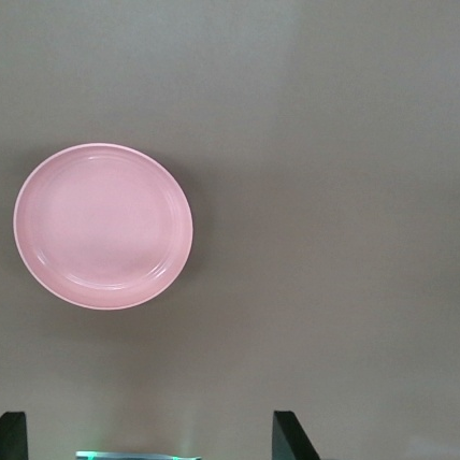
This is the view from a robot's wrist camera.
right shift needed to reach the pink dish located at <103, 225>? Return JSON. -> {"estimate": false}
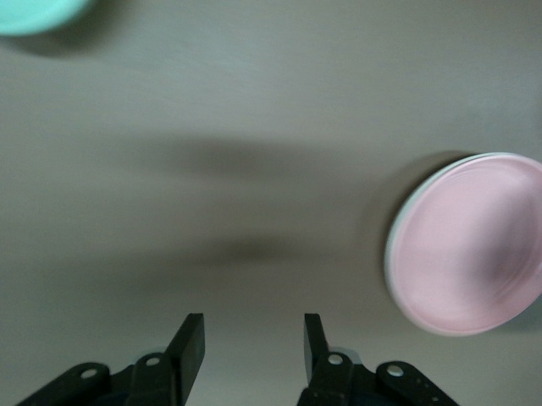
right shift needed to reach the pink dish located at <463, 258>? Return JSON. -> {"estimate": true}
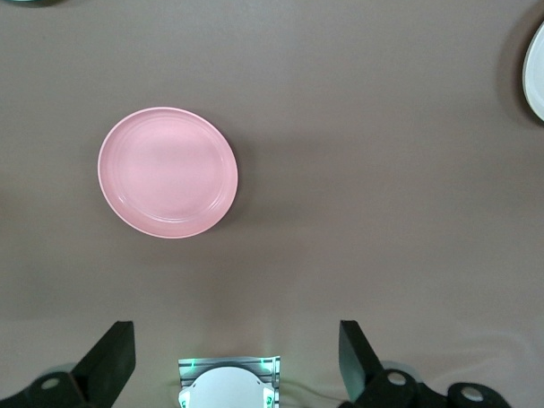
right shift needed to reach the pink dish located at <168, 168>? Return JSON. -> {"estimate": false}
